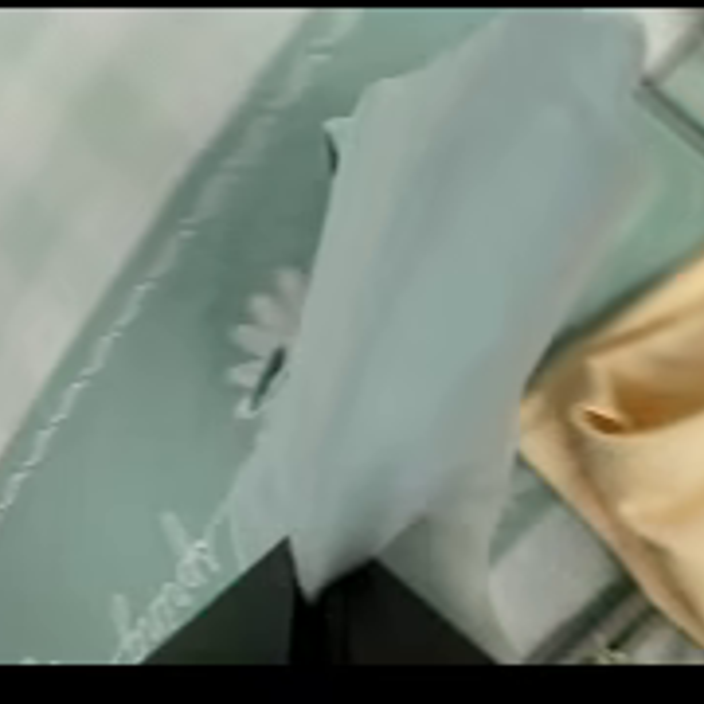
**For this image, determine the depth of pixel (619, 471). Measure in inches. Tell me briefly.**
I'd say 15.4 inches.

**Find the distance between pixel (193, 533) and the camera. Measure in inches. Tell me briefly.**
About 19.9 inches.

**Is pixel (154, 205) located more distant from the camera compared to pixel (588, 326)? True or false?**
true

